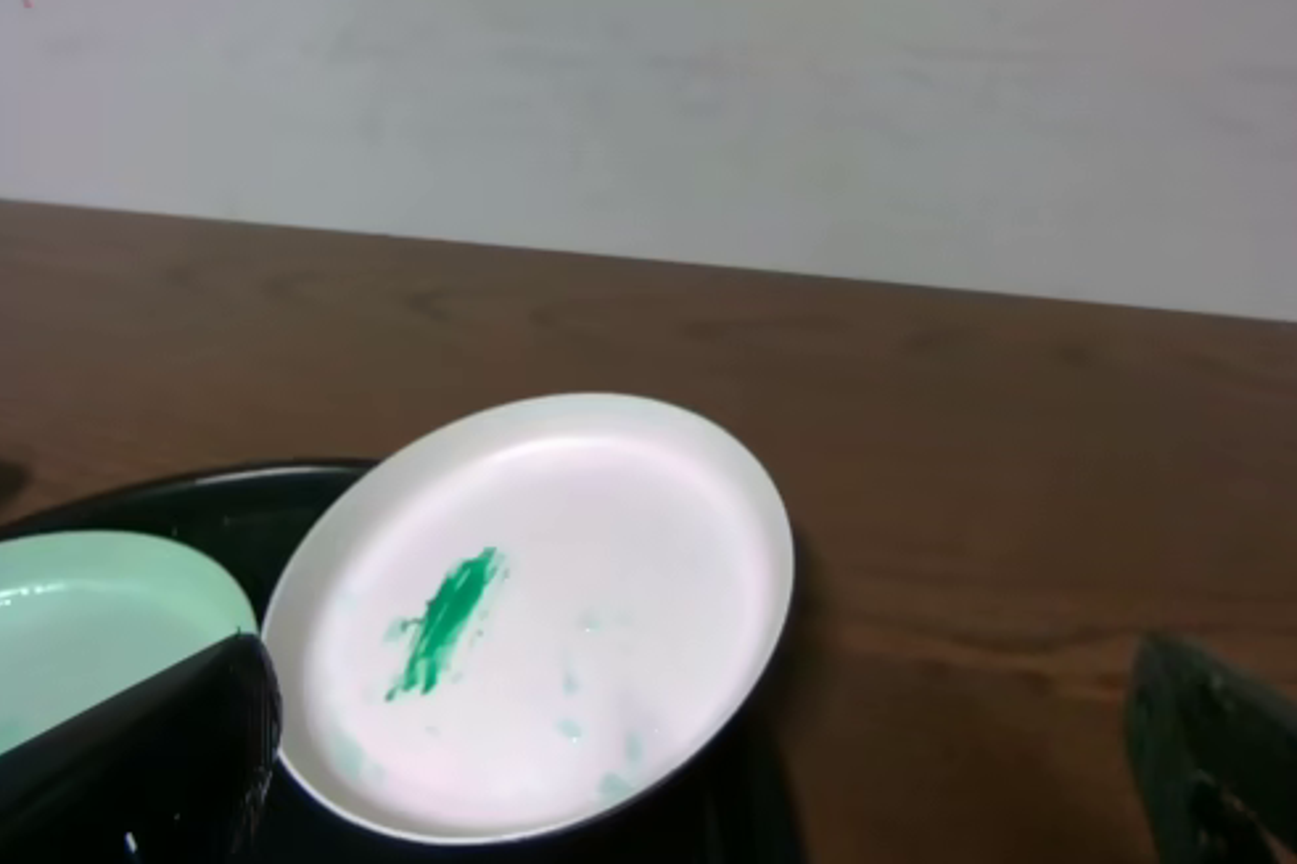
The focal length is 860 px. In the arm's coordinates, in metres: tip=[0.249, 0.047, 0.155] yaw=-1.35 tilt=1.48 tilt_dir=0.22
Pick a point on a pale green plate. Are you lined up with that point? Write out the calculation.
Pale green plate: pixel (11, 632)
Where the gripper would land if lowered vertically: below the image
Offset right in the image ~ -0.255 m
Offset up in the image ~ 0.162 m
Image right, in the arm's axes = (cos(yaw), sin(yaw)) = (cos(-1.35), sin(-1.35)) = (0.219, -0.976)
Image up, in the arm's axes = (-sin(yaw), cos(yaw)) = (0.976, 0.219)
Move = offset right * image right + offset up * image up = -0.255 * (0.219, -0.976) + 0.162 * (0.976, 0.219) = (0.102, 0.284) m
New position = tip + move = (0.249, 0.047) + (0.102, 0.284) = (0.351, 0.331) m
Length of the move = sqrt(0.102**2 + 0.284**2) = 0.302 m
Lined up (within 0.02 m)? 0.302 >= 0.02, so no
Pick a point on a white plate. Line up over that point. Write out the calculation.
White plate: pixel (563, 535)
Where the gripper would land if lowered vertically: below the image
Offset right in the image ~ -0.051 m
Offset up in the image ~ 0.191 m
Image right, in the arm's axes = (cos(yaw), sin(yaw)) = (cos(-1.35), sin(-1.35)) = (0.219, -0.976)
Image up, in the arm's axes = (-sin(yaw), cos(yaw)) = (0.976, 0.219)
Move = offset right * image right + offset up * image up = -0.051 * (0.219, -0.976) + 0.191 * (0.976, 0.219) = (0.175, 0.092) m
New position = tip + move = (0.249, 0.047) + (0.175, 0.092) = (0.424, 0.139) m
Length of the move = sqrt(0.175**2 + 0.092**2) = 0.198 m
Lined up already (within 0.02 m)? 0.198 >= 0.02, so no
